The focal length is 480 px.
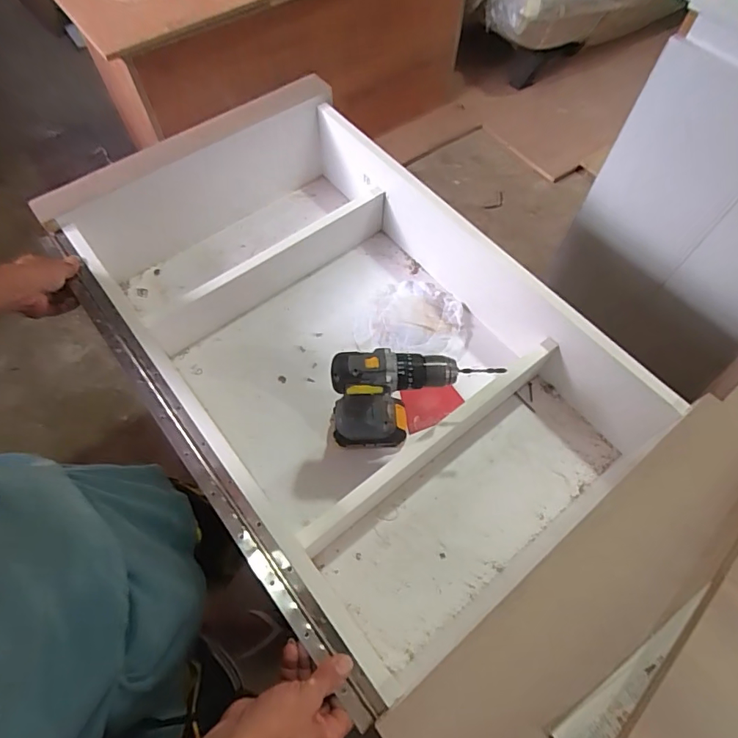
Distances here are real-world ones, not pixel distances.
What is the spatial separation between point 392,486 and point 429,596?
6.32 inches

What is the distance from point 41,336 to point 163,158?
94.5 centimetres

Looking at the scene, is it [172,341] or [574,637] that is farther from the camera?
[172,341]

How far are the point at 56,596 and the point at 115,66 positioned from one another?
1.350 metres

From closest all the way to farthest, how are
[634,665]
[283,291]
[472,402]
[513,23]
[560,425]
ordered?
[634,665] → [472,402] → [560,425] → [283,291] → [513,23]

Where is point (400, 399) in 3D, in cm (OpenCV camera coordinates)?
(5.1, 4.9, 76.9)

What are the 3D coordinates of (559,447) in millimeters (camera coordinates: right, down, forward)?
(305, 126, 768)

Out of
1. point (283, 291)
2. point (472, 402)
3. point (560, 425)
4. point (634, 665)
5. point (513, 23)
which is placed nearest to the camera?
point (634, 665)

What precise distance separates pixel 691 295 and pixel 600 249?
0.819ft

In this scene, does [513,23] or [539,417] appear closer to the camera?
[539,417]

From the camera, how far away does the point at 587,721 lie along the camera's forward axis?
1.486 feet

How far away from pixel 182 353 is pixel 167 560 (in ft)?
1.356

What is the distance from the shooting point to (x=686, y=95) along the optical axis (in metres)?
0.943

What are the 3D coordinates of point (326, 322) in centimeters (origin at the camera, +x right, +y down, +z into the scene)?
(-7.7, -8.5, 87.0)

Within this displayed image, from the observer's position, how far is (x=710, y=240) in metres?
1.052

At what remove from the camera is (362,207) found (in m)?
0.873

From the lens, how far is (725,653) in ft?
1.553

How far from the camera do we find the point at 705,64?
89.3 centimetres

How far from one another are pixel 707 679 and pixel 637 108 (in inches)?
41.67

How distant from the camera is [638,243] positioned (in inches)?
46.62

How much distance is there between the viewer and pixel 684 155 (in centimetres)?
101.7

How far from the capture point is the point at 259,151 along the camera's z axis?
889mm
